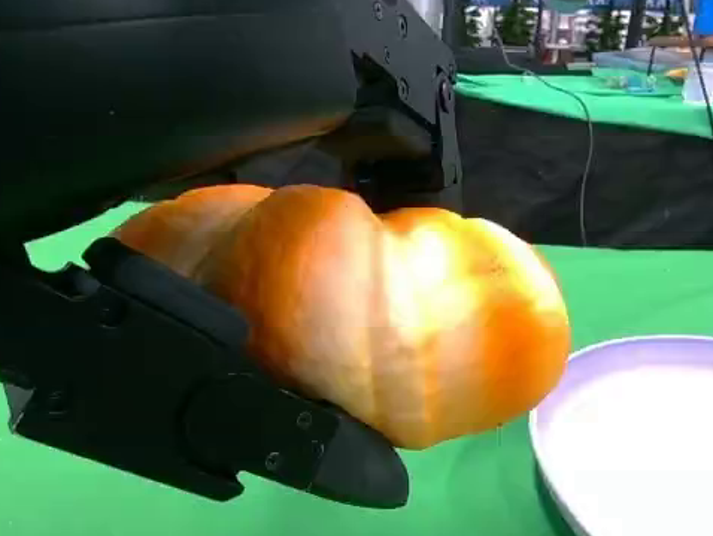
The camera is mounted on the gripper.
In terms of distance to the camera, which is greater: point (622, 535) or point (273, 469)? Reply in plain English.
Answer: Of point (622, 535) and point (273, 469), the one sitting further away is point (622, 535).
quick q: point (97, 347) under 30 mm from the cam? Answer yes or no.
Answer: no
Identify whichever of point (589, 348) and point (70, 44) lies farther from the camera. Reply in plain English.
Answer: Of the pair point (589, 348) and point (70, 44), the one farther out is point (589, 348).
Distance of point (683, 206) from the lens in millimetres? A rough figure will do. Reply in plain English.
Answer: Along the camera's viewing axis, point (683, 206) is 916 mm out.
